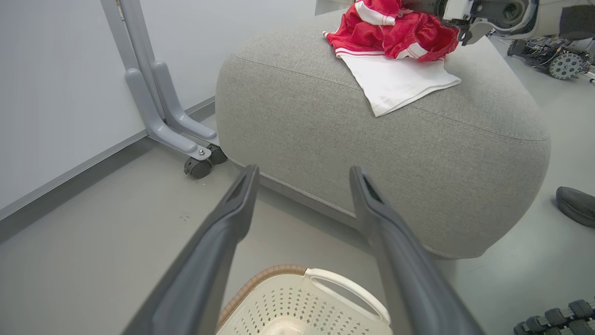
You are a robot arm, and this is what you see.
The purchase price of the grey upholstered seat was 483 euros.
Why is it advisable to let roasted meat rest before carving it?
Resting allows the meat to retain more of its juices when it is carved.

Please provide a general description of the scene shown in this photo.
The photo shows an indoor space with a smooth grey floor, where a rounded grey upholstered seat has red and white fabric lying on top of it. A perforated basket stands on the floor in the foreground, and a white panel and a grey frame on casters are to the left. Parts of robotic equipment are visible towards the upper right.

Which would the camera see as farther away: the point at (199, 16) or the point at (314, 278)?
the point at (199, 16)

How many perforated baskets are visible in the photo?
There is one perforated basket visible.

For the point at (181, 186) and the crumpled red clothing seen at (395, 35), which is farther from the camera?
the point at (181, 186)

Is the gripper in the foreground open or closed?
The gripper is open.

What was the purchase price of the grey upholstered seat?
483 euros.

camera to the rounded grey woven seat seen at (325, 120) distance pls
33.8 cm

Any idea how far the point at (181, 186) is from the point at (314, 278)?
42.1 cm

